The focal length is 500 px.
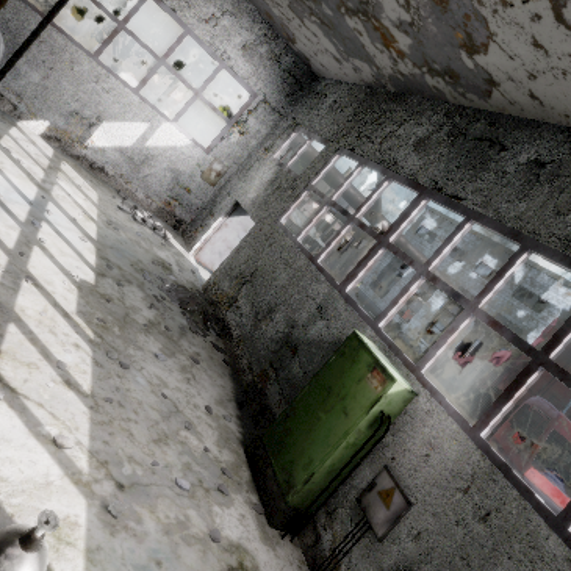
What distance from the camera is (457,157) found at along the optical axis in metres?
8.52

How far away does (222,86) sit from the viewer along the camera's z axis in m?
20.4

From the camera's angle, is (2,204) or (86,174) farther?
(86,174)

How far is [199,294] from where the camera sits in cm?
1287

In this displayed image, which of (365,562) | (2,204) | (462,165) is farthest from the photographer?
(2,204)

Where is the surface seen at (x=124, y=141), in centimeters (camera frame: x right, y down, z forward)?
(-469, -435, 1548)

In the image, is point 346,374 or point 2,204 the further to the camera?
point 2,204

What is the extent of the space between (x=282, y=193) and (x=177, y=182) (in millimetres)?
4798

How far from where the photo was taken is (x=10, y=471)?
4.73 meters

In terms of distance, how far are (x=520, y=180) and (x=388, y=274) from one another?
39.2 m

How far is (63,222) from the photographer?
10517 millimetres

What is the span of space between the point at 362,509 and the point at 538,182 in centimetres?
509

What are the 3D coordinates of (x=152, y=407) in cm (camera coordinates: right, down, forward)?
(-173, 161, 711)

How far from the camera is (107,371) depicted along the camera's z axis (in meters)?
7.09

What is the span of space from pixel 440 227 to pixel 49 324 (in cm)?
4082

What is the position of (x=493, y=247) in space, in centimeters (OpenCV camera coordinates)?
(1661, -303, 3779)

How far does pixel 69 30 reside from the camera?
33.1 m

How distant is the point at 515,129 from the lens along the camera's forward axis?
7.78 metres

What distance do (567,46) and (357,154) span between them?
6.10m

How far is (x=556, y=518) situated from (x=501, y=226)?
3.96 m

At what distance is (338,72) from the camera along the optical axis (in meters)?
13.9

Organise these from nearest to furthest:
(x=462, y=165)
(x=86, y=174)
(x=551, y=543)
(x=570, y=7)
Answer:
(x=551, y=543) → (x=570, y=7) → (x=462, y=165) → (x=86, y=174)
